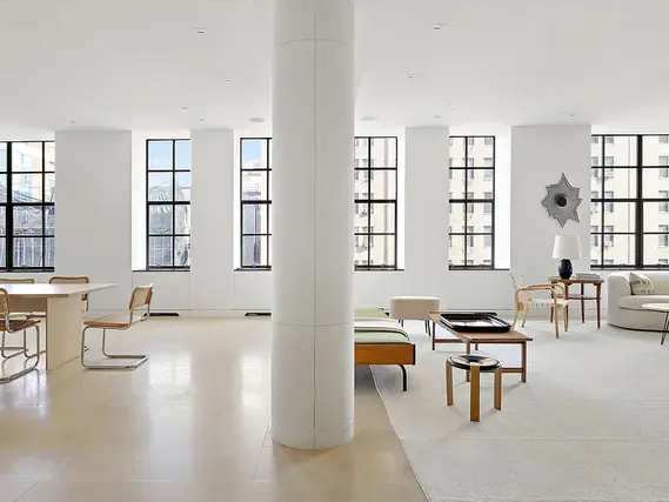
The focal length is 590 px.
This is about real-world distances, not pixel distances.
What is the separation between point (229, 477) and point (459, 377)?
2956mm

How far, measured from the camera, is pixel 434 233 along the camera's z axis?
32.8 feet

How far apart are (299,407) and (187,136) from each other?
8.03m

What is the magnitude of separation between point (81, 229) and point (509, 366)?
7.51 metres

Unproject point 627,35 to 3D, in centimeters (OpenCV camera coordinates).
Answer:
(268, -198, 552)

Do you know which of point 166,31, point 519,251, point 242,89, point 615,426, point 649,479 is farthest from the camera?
point 519,251

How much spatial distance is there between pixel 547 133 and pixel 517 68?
3.62 meters

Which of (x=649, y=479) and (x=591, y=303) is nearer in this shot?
(x=649, y=479)

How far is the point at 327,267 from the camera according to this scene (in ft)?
11.7

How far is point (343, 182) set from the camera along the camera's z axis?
3614mm

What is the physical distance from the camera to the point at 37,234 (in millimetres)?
10592

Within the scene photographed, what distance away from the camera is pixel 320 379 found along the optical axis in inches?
141

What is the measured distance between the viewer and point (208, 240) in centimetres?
1005

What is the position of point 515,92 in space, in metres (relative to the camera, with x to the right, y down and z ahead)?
(2.32, -2.04, 7.66)

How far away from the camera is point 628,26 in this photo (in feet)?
17.3

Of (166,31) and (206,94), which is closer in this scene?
(166,31)

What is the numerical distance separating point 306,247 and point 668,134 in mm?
9507

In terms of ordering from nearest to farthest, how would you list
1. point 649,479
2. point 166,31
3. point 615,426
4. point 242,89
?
point 649,479, point 615,426, point 166,31, point 242,89

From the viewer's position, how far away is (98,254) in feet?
32.8

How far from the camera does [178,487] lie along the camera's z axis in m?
2.97

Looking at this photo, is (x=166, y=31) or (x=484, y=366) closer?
(x=484, y=366)

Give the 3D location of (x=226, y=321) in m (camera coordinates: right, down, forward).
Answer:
(-1.73, 1.12, 9.23)

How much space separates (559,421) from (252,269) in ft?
22.7
